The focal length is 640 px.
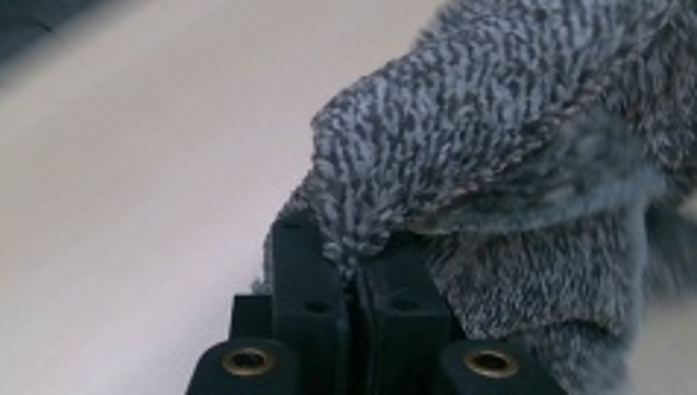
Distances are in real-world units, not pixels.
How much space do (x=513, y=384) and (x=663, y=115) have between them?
0.282 feet

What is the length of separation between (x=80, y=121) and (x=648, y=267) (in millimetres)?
274

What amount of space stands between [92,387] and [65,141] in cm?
13.3

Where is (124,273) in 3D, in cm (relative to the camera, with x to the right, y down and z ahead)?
(-10.0, 3.4, 27.3)

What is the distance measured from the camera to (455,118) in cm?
9.7

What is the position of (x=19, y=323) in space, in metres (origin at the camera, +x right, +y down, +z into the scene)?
(-0.144, 0.055, 0.261)

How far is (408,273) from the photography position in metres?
0.091

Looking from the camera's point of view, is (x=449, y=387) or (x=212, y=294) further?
(x=212, y=294)

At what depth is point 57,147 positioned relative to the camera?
31.3 cm

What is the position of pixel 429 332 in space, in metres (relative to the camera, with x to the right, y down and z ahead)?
(0.010, 0.017, 0.080)

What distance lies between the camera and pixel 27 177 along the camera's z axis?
0.995 feet

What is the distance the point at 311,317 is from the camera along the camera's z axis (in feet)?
0.263

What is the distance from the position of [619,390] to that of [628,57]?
0.176 meters

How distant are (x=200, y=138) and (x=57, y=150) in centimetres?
7.5

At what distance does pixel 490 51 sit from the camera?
0.320ft

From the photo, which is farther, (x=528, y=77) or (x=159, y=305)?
(x=159, y=305)

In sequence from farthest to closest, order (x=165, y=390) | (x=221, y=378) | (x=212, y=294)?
(x=212, y=294), (x=165, y=390), (x=221, y=378)

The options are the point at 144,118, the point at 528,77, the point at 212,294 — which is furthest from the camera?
the point at 144,118

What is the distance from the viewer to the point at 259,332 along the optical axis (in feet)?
0.288

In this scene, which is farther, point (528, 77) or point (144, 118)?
point (144, 118)

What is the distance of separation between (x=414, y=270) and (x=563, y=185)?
1.95 inches

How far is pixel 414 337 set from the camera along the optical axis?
8.0 cm

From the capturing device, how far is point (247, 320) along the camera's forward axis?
9.0 centimetres
